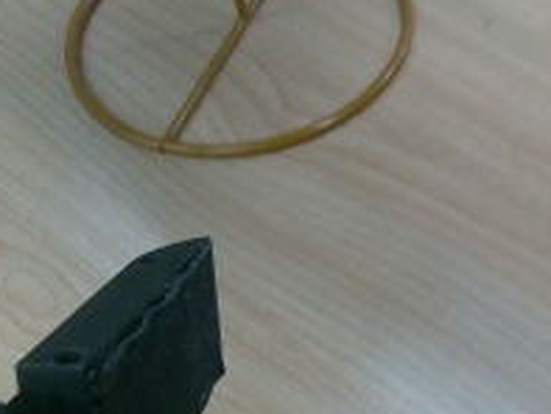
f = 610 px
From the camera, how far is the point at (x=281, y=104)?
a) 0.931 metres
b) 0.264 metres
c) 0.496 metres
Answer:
b
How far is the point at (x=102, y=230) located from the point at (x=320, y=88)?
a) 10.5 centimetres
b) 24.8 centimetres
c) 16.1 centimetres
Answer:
a
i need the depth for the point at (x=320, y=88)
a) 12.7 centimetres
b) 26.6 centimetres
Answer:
b
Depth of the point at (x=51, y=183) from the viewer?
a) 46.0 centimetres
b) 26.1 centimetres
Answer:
b
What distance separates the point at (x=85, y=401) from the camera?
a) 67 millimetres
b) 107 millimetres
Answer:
a
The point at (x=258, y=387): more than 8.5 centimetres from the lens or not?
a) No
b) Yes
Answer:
b
